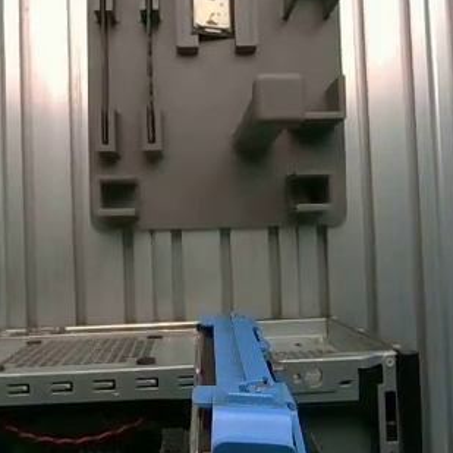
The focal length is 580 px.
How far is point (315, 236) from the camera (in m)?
0.478
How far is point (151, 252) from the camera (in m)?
0.475
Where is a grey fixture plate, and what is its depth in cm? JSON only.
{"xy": [220, 90], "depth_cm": 47.1}
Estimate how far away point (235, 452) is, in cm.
11.6
